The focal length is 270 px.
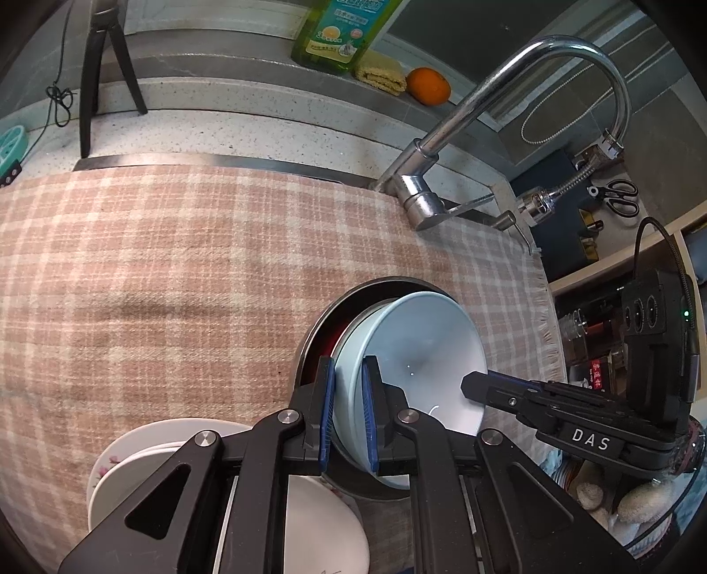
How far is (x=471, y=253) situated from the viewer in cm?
35.2

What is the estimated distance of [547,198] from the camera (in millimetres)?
283

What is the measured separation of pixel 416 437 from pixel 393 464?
10 millimetres

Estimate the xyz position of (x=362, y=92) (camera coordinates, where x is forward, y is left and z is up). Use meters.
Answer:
(0.310, -0.019, 0.286)

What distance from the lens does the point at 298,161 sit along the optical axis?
311 millimetres

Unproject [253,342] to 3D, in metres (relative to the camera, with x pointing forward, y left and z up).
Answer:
(0.186, 0.069, -0.036)

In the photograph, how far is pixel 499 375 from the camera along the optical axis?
0.160 m

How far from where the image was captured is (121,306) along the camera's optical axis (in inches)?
5.80

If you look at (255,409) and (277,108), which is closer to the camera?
(255,409)

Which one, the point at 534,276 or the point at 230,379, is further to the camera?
the point at 534,276

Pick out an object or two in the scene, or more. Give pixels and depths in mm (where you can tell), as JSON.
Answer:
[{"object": "chrome faucet", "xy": [464, 115], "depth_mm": 204}, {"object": "pale blue bowl", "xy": [420, 353], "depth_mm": 170}, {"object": "pink checked cloth", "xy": [176, 264], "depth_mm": 178}, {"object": "tripod", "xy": [91, 69]}, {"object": "orange", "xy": [427, 86], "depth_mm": 319}, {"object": "green soap bottle", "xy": [340, 31]}]

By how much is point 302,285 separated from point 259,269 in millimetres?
38

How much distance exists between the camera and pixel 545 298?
425mm

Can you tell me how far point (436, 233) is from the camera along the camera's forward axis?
327 millimetres

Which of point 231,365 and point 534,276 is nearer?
point 231,365

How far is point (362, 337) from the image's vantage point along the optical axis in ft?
0.390

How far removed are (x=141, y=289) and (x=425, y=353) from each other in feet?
0.680

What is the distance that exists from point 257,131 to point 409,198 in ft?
0.713
